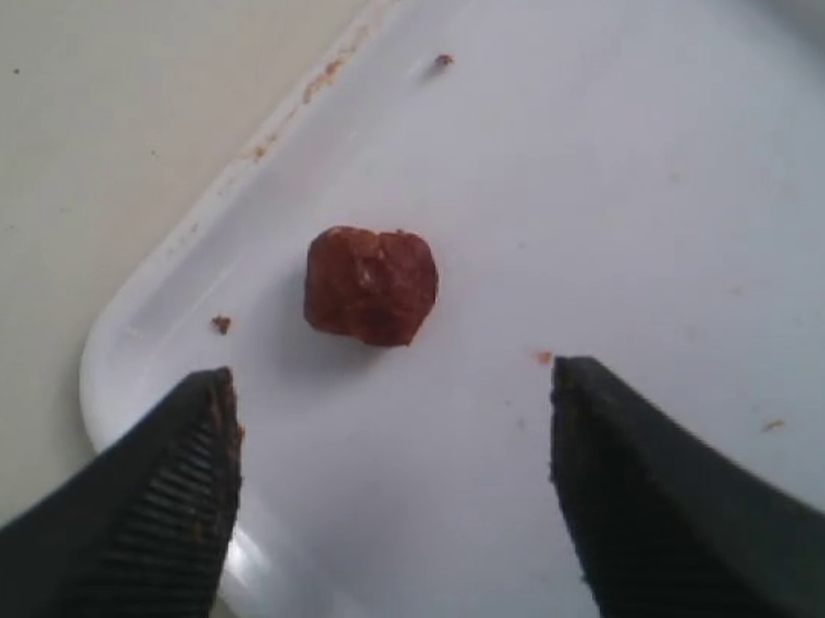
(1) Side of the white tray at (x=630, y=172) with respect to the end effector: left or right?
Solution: right
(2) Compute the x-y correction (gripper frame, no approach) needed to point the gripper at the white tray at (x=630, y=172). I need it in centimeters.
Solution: 5.2 centimeters right, 2.5 centimeters up
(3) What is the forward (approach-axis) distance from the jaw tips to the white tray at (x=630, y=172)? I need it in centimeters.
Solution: 5.3 centimeters
